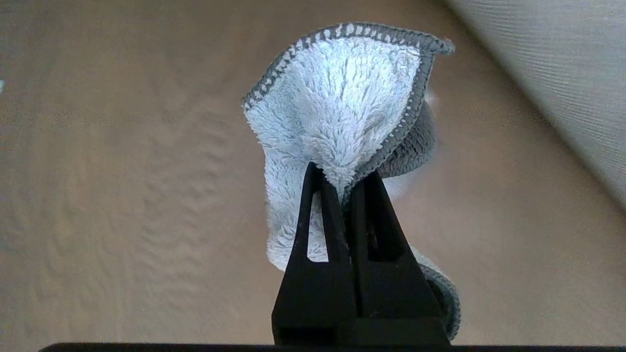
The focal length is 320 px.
Query: Is the surface at (418,17) nearer to the point the photo was taken from than the cloth at (342,98)? (yes/no)
Result: no
Query: the depth at the surface at (186,181) in cm?
Result: 25.6
Query: Looking at this photo, what's the depth of the surface at (493,18) in cm?
Result: 22.0
Query: distance from camera to the surface at (331,50) in cm?
Result: 9.4
Query: Does the surface at (579,112) or the surface at (149,115) sit farther from the camera?
Result: surface at (149,115)
Query: If you measured straight from the surface at (577,258) to the cloth at (342,98) with a ruler, what would you get in cm?
Result: 29.1
